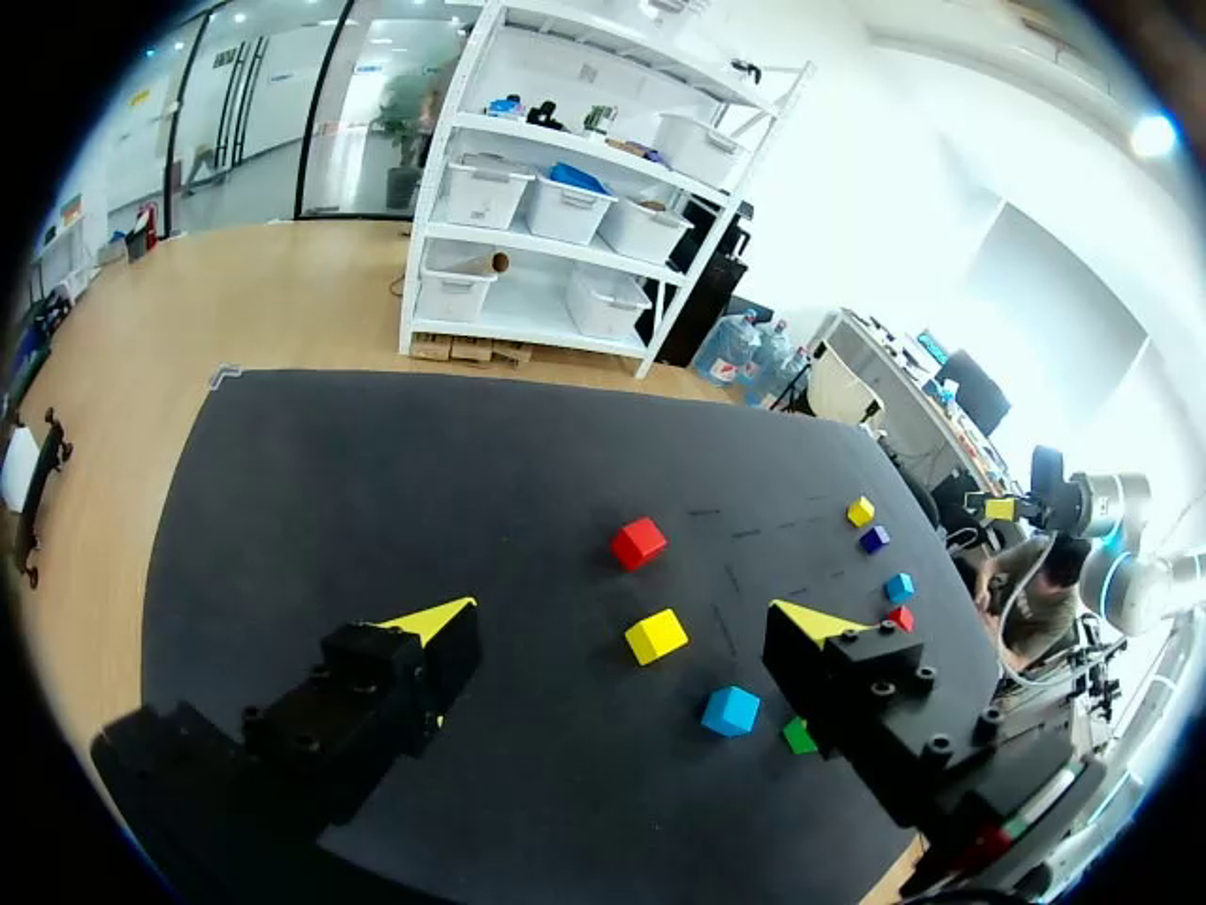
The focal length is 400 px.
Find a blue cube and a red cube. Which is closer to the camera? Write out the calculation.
Blue cube: at (730, 711), depth ~ 24.2 cm
Red cube: at (637, 542), depth ~ 31.8 cm
Depths: 24.2 < 31.8
Answer: blue cube
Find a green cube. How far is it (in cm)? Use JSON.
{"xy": [798, 736], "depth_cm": 25.6}
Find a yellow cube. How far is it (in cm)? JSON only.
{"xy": [654, 636], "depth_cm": 26.6}
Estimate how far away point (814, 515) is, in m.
0.498
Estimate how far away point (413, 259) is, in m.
1.148
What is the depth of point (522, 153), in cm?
128.5
